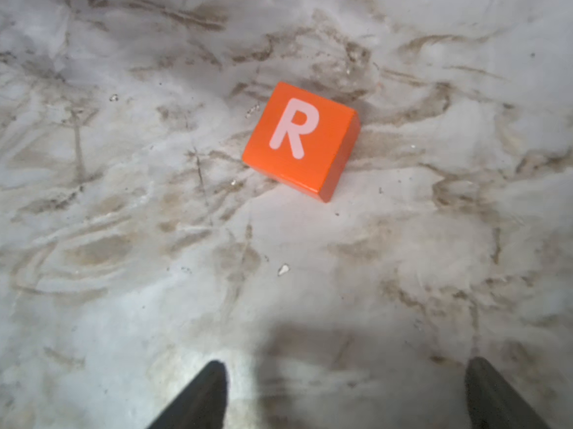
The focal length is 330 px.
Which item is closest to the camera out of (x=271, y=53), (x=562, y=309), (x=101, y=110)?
(x=562, y=309)

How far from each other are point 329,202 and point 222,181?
0.043 m

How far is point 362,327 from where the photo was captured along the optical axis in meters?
0.107

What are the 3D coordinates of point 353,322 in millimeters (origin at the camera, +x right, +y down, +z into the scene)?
(23, 33, 108)

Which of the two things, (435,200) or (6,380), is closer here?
(435,200)

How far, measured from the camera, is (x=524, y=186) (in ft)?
0.315

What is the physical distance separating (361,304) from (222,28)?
0.121 metres

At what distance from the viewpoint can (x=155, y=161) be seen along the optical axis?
0.144m

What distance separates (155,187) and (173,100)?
0.035 meters

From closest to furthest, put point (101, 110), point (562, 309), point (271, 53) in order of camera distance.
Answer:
point (562, 309), point (271, 53), point (101, 110)

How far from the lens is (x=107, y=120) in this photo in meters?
0.156

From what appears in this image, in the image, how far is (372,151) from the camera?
0.115 meters

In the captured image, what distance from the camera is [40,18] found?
0.180 m

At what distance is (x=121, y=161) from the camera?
149 millimetres

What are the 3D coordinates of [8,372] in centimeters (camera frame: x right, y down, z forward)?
(-9.9, 5.3, 14.8)

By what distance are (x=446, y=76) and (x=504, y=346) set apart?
0.087 m

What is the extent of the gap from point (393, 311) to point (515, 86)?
85mm

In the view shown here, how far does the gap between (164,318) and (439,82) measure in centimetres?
12.7

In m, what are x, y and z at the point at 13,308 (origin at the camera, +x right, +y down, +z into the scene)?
(-0.102, 0.033, 0.152)

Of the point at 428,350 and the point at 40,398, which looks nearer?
the point at 428,350

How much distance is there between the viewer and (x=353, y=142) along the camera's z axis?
0.379 ft

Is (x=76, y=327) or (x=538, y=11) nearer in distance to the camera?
(x=538, y=11)

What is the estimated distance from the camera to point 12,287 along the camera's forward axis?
0.155 m
